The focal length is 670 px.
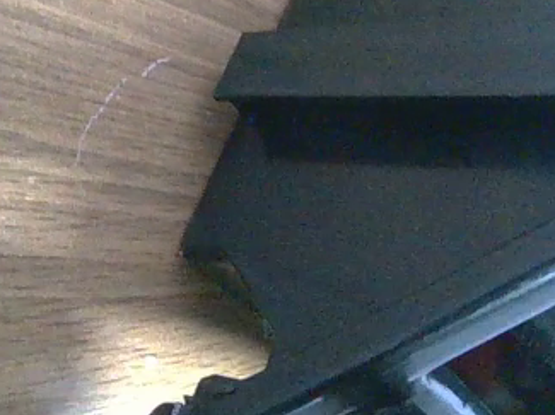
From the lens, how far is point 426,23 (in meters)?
0.099

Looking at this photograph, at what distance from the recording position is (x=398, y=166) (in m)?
0.094

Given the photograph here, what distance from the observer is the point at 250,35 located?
12.0 cm

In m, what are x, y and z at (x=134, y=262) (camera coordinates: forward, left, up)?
(0.107, 0.023, -0.009)

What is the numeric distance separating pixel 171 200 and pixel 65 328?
0.091ft

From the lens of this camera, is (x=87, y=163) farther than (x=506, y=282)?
Yes

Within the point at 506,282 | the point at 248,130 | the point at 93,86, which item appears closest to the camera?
the point at 506,282

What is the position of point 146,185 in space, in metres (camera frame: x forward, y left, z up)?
(0.108, 0.021, 0.004)

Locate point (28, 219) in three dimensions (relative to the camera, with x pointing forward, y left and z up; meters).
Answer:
(0.090, 0.034, -0.002)

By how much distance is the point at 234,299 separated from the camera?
128 mm

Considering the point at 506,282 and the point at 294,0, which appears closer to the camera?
the point at 506,282

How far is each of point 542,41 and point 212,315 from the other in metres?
0.073

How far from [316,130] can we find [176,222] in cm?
2.9

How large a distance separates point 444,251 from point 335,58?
3.8 cm

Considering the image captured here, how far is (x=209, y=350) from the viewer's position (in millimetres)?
124

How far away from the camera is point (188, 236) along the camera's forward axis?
11.5cm

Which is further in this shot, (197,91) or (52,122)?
(197,91)

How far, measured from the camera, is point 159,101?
0.356 ft

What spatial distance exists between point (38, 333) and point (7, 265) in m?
0.011

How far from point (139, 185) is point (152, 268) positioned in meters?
0.014

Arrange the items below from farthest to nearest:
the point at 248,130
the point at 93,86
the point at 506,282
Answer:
the point at 248,130
the point at 93,86
the point at 506,282

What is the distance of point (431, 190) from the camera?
0.089 meters

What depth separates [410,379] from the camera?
0.086 meters
